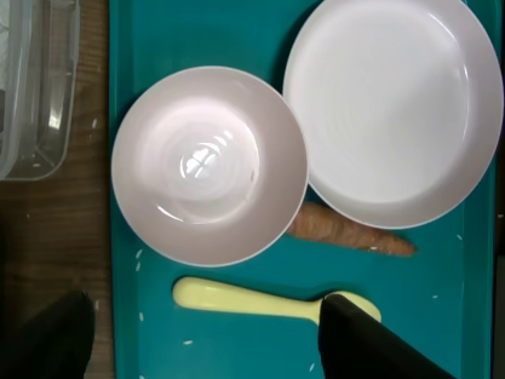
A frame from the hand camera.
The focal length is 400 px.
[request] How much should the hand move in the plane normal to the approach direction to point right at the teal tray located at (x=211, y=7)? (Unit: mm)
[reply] right by 2 / up by 53
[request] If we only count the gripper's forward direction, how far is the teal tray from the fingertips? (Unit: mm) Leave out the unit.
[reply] 229
